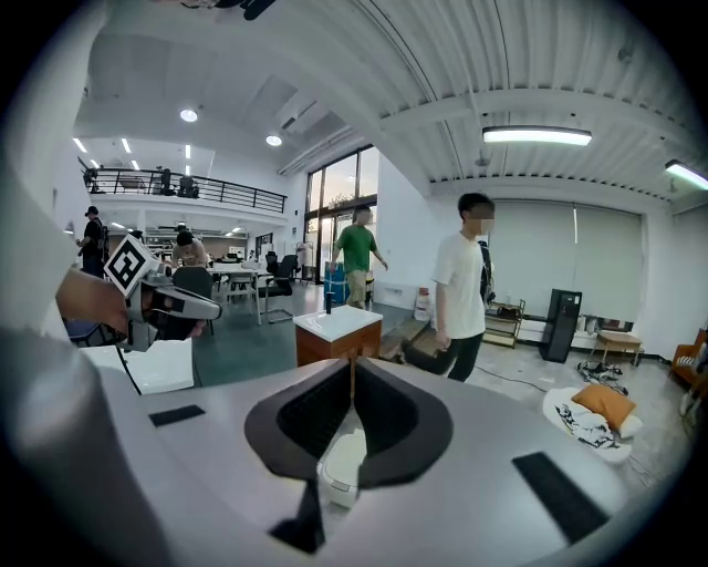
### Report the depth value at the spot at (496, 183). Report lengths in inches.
around 88.3 in

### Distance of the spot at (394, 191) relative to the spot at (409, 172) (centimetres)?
around 134.3 cm

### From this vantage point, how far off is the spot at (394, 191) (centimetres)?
around 361.9 cm

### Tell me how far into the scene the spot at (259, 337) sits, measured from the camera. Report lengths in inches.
around 68.8 in

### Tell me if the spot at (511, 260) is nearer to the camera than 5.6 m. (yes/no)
yes

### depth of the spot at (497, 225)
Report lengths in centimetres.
around 246.7 cm

